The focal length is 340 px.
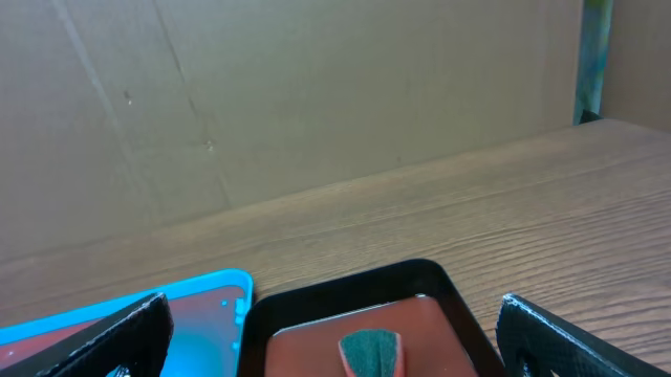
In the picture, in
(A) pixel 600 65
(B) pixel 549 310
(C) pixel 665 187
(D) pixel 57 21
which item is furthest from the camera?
(A) pixel 600 65

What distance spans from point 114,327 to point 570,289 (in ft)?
1.173

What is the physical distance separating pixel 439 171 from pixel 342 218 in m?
0.196

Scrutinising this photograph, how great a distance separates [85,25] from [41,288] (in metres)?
0.415

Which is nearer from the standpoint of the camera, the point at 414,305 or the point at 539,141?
the point at 414,305

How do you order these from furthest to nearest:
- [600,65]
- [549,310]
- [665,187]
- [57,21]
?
[600,65] > [57,21] > [665,187] > [549,310]

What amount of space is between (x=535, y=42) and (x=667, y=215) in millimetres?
343

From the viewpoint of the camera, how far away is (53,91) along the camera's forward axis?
55.1cm

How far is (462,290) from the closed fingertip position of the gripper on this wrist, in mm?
280

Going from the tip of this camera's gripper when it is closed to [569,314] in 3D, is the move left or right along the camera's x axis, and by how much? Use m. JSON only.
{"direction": "right", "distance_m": 0.200}

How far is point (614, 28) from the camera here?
1.948 ft

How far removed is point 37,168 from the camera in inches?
23.51

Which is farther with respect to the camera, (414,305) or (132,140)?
(132,140)

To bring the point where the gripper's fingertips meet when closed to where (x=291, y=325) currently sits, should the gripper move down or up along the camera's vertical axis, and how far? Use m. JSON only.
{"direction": "down", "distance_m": 0.101}

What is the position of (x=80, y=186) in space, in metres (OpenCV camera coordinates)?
(-0.460, 0.000, 0.614)

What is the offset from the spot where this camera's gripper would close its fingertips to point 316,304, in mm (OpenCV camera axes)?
(-16, 79, 235)

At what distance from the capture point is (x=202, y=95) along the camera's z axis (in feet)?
1.865

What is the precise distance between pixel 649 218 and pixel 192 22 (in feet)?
2.144

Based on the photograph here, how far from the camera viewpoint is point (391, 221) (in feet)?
1.561

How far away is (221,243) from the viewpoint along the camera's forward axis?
529 millimetres

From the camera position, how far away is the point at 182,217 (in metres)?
0.650

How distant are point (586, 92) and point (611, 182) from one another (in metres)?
0.298

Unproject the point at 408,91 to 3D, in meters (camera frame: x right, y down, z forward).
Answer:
(0.131, -0.165, 0.587)

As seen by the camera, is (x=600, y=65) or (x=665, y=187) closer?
(x=665, y=187)

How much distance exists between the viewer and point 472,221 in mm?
433

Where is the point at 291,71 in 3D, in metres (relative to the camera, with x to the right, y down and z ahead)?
(-0.067, -0.191, 0.564)

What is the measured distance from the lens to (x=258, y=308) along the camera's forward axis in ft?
1.042
